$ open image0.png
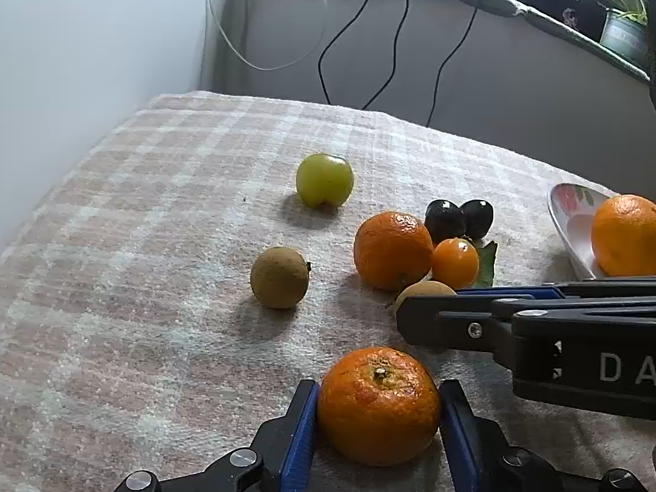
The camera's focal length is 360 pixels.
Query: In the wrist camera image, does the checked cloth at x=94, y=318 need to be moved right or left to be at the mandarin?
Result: right
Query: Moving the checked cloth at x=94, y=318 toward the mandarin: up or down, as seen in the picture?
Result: down
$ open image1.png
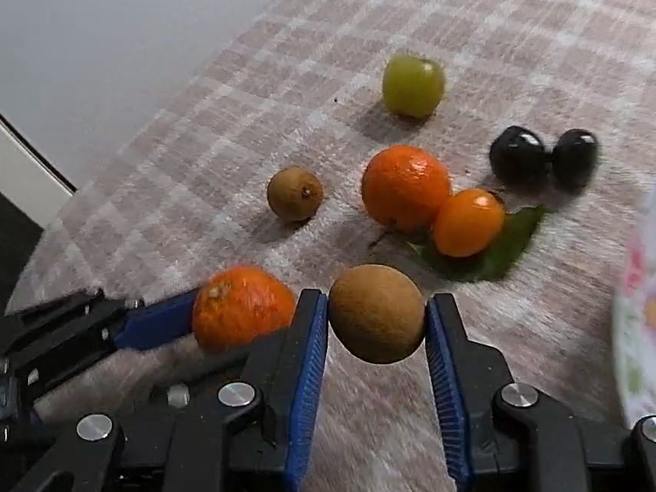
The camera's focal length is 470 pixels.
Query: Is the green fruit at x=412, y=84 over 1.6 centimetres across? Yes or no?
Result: yes
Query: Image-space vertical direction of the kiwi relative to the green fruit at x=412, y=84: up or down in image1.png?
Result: down
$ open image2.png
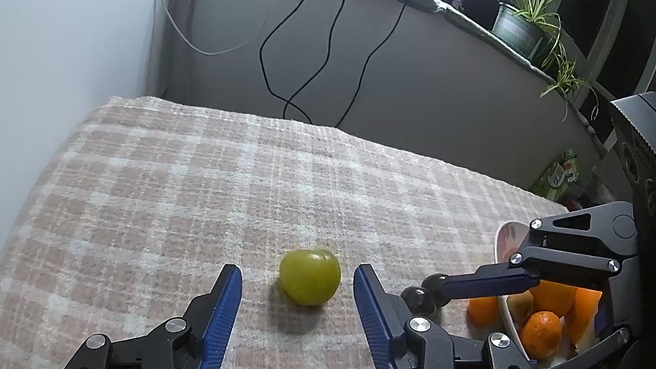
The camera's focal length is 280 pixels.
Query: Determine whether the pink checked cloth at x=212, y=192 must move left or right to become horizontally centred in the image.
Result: right
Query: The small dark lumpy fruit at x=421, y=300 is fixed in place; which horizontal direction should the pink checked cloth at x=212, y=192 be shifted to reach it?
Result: right
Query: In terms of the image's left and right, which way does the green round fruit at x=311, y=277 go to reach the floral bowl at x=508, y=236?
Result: right
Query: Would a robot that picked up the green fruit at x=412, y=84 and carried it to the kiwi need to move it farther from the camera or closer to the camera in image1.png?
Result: closer
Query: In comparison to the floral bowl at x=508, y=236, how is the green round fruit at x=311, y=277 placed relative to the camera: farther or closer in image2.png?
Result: closer
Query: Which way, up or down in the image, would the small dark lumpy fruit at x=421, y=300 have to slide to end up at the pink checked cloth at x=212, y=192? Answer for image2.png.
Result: up
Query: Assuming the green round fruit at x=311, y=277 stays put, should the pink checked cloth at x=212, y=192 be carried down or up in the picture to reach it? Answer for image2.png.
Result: down
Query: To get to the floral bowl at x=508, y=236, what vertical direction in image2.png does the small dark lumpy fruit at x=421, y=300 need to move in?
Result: up
